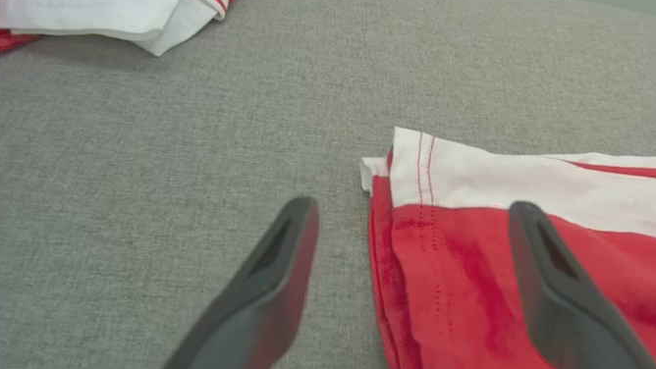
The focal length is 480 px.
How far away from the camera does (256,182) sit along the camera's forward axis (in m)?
0.210

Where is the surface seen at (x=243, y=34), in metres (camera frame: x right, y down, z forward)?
(-0.047, -0.084, 0.280)

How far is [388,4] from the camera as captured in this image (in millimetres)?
327

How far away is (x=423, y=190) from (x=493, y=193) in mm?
33

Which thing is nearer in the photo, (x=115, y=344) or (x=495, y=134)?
(x=115, y=344)

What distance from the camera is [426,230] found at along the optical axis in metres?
0.187

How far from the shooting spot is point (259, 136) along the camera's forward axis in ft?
0.748

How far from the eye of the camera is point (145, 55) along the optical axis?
25.9cm

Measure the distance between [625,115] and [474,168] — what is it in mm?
137

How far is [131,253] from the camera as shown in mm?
186

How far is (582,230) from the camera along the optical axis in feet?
0.613

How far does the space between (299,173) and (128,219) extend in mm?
69

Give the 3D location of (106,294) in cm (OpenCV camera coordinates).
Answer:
(-7.5, 3.8, 17.6)

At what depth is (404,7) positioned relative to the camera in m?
0.326

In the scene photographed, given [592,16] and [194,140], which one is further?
[592,16]

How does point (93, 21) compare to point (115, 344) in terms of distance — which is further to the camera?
point (93, 21)

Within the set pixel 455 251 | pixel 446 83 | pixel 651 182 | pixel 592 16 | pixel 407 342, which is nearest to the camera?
pixel 407 342

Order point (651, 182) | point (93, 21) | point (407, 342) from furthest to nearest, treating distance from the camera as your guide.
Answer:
point (93, 21) > point (651, 182) > point (407, 342)

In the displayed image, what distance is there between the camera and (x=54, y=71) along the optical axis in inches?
9.70

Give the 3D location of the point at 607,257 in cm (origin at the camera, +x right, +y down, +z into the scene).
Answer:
(10.9, 2.9, 17.4)

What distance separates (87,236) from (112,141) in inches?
1.87

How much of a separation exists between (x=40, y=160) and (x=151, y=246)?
2.54 inches

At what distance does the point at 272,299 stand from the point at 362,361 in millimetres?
98
